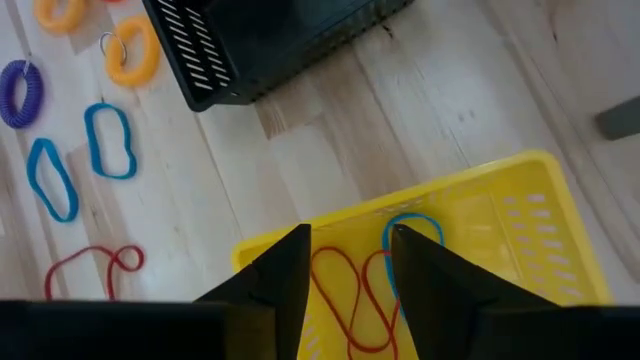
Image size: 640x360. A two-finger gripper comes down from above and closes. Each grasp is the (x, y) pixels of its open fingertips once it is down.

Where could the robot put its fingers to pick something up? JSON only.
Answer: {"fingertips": [[431, 139], [482, 224]]}

